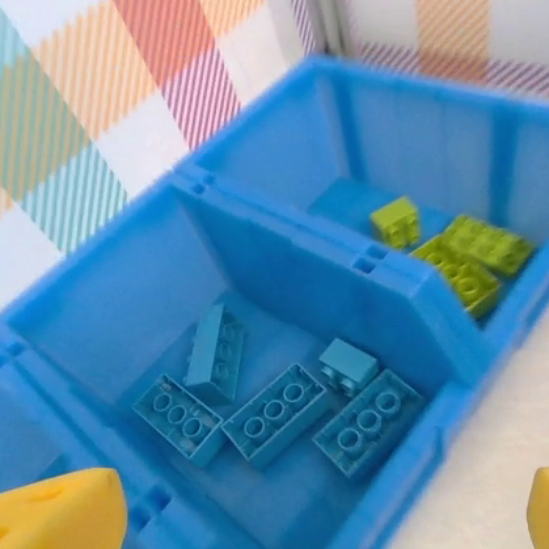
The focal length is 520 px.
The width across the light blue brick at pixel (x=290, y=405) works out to 1.4 inches.
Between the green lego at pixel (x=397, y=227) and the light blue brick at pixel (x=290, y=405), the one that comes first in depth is the light blue brick.
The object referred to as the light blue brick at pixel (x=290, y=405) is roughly 2.5 inches long.
